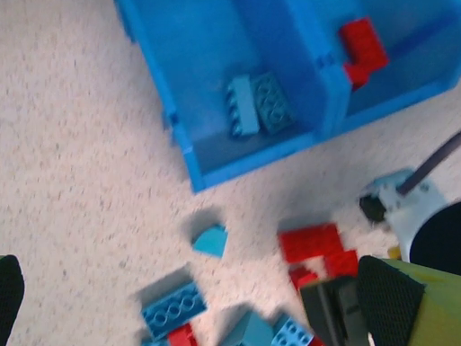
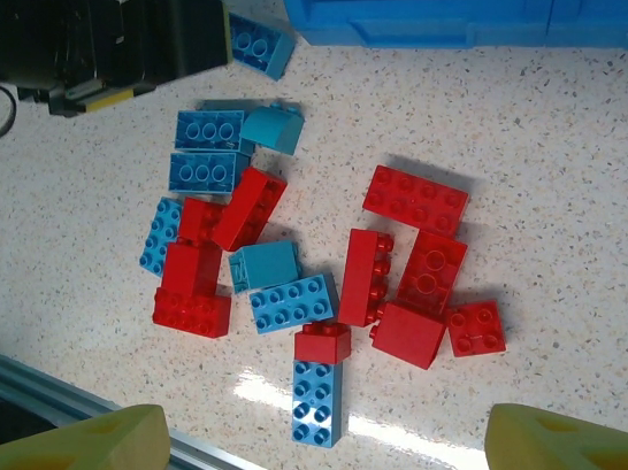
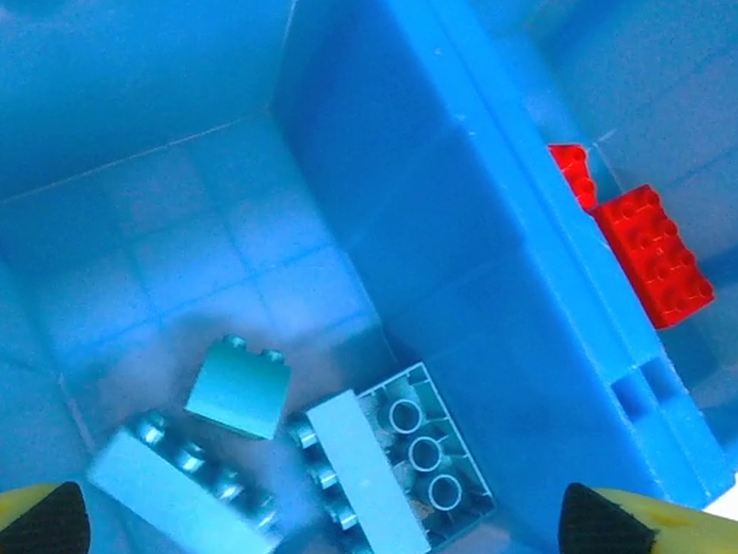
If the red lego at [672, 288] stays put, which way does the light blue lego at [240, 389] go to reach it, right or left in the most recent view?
right

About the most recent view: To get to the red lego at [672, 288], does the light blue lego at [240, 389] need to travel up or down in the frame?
up

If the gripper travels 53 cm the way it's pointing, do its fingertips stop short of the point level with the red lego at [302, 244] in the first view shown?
nope

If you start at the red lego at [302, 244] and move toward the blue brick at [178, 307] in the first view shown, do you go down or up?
down

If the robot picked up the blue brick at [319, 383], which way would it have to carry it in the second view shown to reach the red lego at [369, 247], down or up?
up

